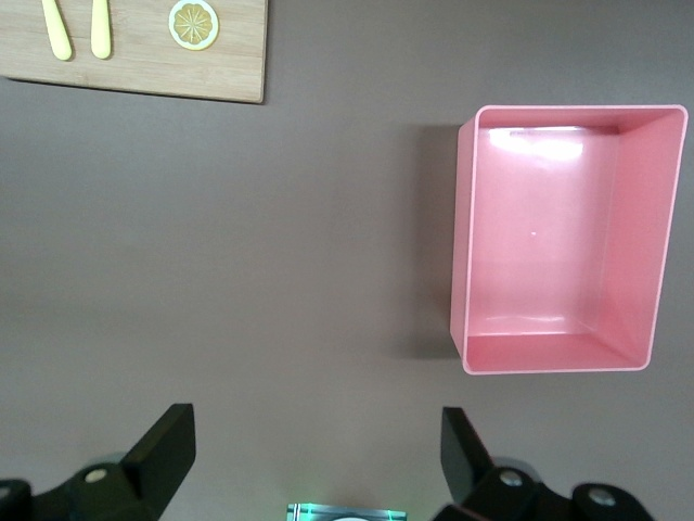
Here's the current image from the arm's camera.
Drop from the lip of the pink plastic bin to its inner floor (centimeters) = 9.7 centimeters
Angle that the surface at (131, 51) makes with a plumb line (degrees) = 89 deg
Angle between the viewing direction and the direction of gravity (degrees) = 12 deg
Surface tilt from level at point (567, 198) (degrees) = 0 deg
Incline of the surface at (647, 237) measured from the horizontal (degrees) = 86 deg
